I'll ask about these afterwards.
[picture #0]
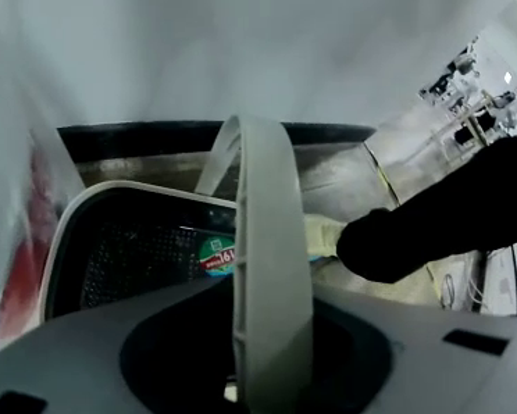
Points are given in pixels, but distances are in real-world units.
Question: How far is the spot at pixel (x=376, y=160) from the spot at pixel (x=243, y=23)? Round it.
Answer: They're about 90 cm apart.

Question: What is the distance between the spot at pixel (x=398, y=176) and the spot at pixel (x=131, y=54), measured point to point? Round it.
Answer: 119 cm or so.

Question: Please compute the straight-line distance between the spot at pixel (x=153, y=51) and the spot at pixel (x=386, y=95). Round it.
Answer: ~65 cm

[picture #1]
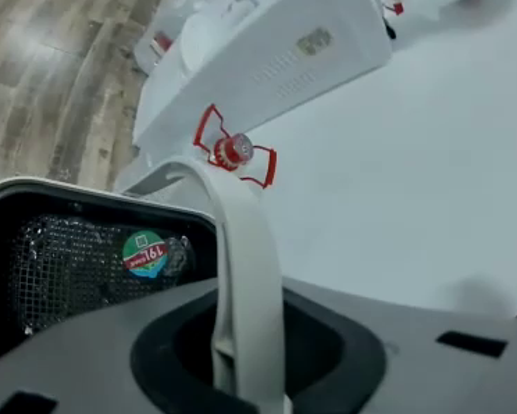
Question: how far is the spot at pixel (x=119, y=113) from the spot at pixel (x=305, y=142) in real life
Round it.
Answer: They're about 71 cm apart.

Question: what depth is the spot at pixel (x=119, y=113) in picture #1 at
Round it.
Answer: The depth is 68 cm.

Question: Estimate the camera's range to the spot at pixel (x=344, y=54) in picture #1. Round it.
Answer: Roughly 36 cm.

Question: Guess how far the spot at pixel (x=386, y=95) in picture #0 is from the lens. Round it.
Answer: Depth: 54 cm.

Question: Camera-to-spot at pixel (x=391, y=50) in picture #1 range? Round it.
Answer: 34 cm or so.

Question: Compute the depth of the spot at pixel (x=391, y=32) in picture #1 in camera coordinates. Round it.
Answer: That's 31 cm.

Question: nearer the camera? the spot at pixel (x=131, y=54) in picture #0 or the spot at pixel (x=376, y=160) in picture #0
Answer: The spot at pixel (x=131, y=54) in picture #0 is in front.

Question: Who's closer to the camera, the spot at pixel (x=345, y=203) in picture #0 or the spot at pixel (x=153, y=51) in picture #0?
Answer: Closer: the spot at pixel (x=153, y=51) in picture #0

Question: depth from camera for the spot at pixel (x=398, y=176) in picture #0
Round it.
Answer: About 98 cm.

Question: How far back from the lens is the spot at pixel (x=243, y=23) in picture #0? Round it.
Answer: That's 22 cm.

